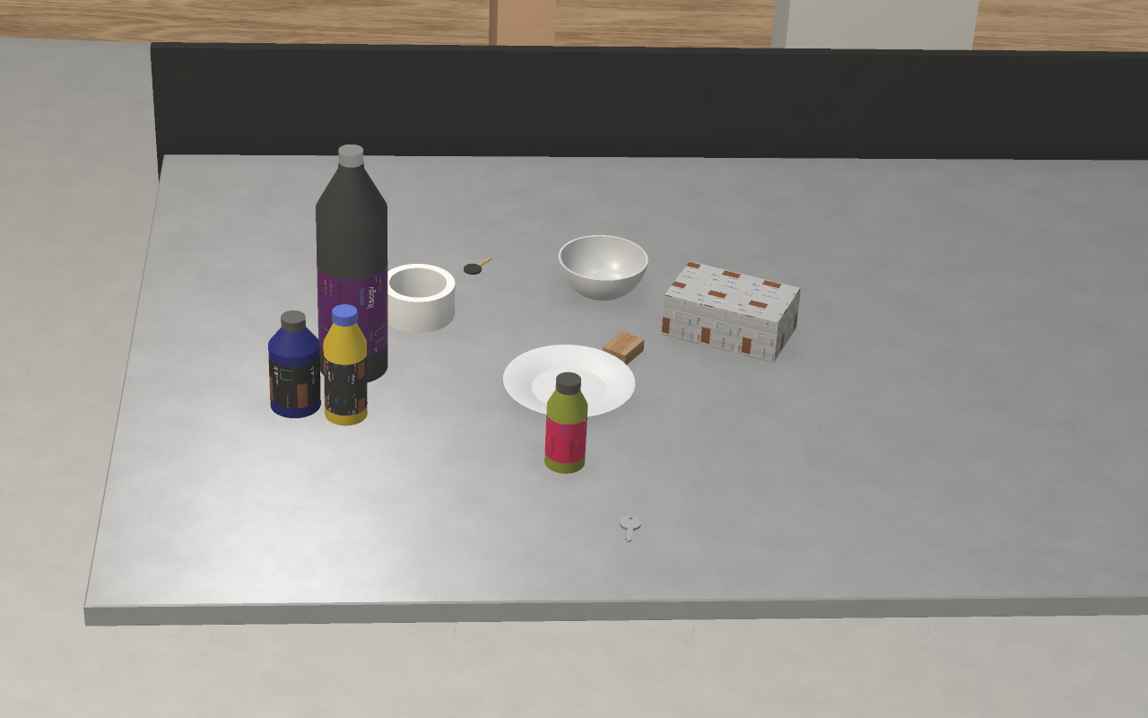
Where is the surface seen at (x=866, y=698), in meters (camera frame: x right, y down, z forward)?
(0.462, 0.536, 3.588)

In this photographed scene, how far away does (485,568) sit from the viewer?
257.6cm

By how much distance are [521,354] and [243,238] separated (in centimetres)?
49.6

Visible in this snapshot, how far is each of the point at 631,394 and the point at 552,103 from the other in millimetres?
674

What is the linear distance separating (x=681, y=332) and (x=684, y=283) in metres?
0.066

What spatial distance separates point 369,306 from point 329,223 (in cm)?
12.6

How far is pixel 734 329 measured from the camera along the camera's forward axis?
296.2cm

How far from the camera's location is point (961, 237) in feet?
10.716

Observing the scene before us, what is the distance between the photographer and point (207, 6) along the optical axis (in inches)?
213.93

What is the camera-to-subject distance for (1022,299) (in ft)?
10.261

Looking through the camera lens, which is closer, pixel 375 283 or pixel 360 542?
pixel 360 542

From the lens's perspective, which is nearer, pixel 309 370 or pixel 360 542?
pixel 360 542

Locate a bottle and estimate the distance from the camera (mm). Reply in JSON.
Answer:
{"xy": [353, 256], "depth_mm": 2779}

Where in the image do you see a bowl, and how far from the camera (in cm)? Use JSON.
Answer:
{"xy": [603, 266], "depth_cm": 312.8}

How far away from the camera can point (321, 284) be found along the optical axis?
282.3 cm

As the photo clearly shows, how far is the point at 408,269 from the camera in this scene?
3.034m

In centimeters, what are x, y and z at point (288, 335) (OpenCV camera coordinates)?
(-34.8, -2.9, 276.5)

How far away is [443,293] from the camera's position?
2984mm

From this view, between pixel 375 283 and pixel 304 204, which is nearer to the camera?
pixel 375 283
